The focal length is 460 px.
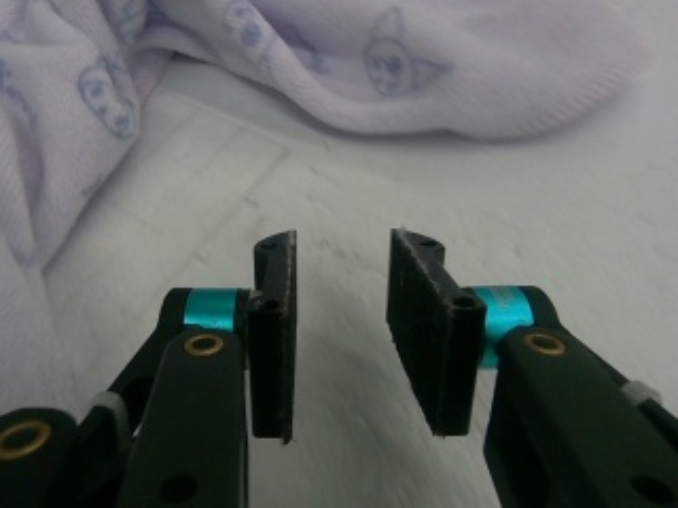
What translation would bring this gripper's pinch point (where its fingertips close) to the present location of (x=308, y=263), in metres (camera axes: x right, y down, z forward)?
(-0.007, -0.004, 0.018)

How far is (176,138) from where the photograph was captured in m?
0.15

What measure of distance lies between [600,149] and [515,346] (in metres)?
0.11

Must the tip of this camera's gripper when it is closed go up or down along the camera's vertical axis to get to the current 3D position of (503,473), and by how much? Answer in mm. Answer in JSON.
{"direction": "down", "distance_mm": 27}

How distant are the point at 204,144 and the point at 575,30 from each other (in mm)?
129

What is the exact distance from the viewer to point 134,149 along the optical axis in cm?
15.2

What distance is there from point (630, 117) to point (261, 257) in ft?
0.47

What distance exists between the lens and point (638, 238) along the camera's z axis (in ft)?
0.46

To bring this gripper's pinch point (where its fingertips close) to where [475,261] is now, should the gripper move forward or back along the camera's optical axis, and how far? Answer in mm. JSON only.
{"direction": "forward", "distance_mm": 20}

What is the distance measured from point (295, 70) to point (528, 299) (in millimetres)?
110

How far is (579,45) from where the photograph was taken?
0.519 ft

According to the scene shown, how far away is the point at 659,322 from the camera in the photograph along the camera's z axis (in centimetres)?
12.5

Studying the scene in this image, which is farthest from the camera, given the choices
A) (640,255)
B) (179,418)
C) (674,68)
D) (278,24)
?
(674,68)

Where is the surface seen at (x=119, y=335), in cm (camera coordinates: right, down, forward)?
(-5.8, 2.2, 11.7)

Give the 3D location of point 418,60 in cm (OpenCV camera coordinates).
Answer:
(2.5, -6.1, 14.8)

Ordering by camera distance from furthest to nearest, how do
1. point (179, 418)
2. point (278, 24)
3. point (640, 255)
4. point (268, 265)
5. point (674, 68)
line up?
1. point (674, 68)
2. point (278, 24)
3. point (640, 255)
4. point (268, 265)
5. point (179, 418)

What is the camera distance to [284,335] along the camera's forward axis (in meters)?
0.07

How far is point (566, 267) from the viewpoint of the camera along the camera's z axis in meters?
0.13

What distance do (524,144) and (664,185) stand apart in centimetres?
4.2

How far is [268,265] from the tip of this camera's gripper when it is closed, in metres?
0.03

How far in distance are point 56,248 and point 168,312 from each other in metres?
0.08

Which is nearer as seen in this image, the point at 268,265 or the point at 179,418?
the point at 179,418

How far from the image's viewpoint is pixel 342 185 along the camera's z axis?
146 millimetres

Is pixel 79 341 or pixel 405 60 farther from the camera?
pixel 405 60

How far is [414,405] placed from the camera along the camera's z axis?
111 mm

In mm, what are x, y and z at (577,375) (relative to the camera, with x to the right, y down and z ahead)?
(32, 17, 66)

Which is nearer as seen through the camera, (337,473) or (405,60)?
(337,473)
